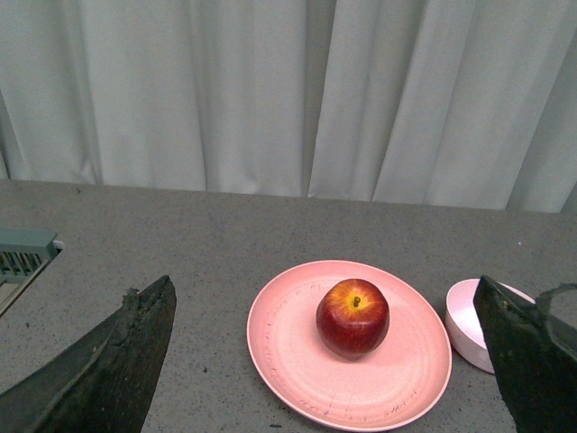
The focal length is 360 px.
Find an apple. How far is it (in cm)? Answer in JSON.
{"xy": [353, 317], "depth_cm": 36.7}
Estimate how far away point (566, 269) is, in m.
0.57
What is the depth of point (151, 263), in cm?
52.8
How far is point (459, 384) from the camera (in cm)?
39.1
